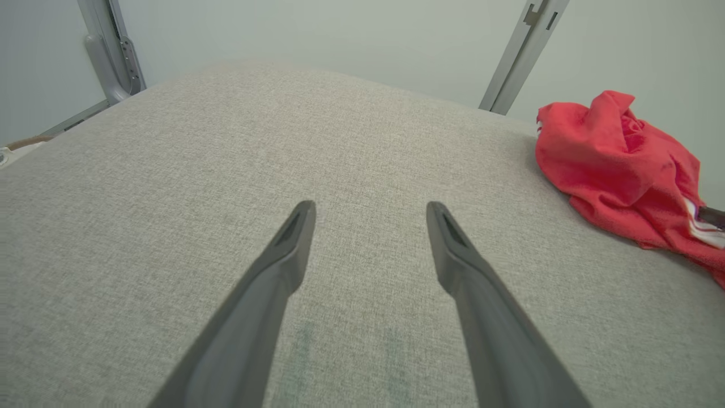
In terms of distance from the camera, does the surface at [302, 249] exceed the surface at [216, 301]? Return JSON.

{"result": false}

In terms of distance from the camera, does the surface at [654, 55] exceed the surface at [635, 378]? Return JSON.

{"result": true}

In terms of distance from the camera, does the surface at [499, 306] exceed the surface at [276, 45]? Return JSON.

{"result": false}

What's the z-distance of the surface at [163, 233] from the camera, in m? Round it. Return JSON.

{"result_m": 0.17}

